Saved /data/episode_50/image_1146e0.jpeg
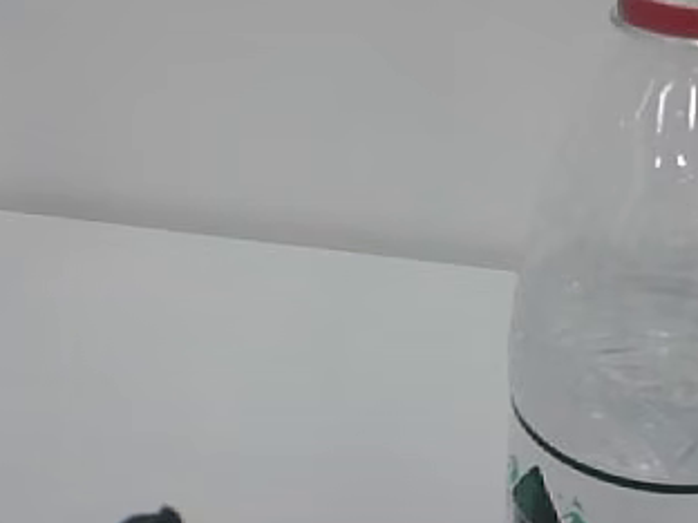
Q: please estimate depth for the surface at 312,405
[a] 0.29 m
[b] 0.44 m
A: b
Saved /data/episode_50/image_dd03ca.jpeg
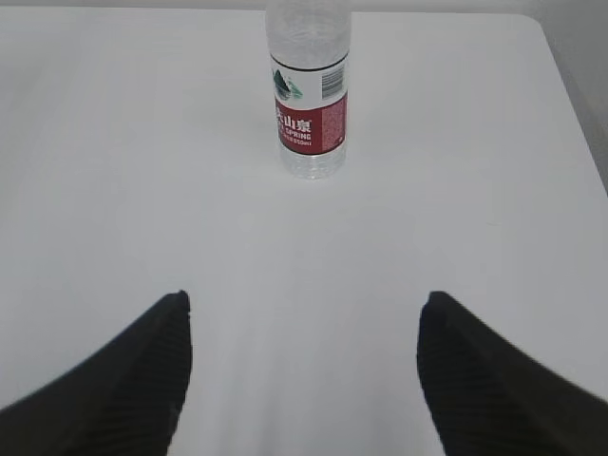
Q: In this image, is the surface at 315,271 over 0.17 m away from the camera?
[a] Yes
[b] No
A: a
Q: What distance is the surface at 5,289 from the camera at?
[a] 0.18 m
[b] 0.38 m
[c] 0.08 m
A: b
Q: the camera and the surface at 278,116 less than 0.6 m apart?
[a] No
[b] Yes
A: b
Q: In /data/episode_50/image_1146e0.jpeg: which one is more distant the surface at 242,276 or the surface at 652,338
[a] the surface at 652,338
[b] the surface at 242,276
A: b
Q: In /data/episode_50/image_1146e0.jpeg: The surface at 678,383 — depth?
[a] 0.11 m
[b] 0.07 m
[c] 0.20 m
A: c
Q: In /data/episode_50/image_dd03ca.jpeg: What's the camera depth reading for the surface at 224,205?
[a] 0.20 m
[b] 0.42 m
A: b
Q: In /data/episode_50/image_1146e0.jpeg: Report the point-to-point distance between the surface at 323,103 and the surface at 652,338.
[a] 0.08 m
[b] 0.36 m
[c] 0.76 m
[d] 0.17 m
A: b
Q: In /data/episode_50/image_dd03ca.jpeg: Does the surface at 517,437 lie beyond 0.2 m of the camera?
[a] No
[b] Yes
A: a
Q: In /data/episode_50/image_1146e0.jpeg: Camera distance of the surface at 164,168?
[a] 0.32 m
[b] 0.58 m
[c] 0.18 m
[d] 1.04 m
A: b
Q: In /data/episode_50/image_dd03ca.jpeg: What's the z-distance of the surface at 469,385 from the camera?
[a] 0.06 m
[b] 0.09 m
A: b
